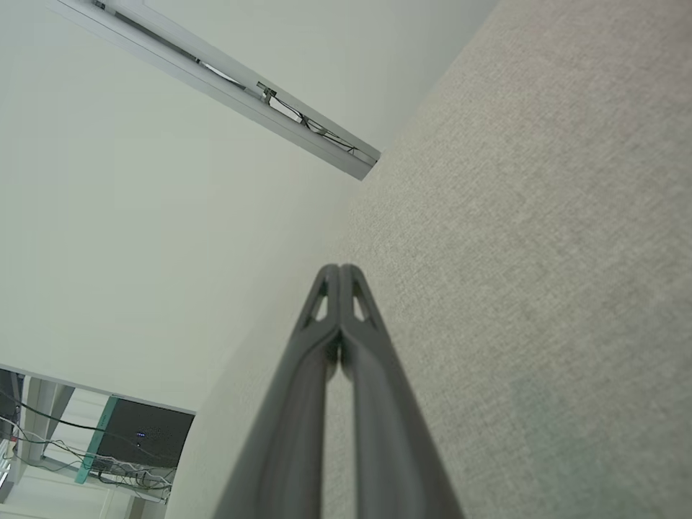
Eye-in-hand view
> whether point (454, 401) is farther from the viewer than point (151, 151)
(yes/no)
no
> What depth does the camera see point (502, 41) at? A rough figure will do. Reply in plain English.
I'd say 10 inches.
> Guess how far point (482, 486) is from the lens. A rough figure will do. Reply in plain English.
Roughly 5 inches from the viewpoint.
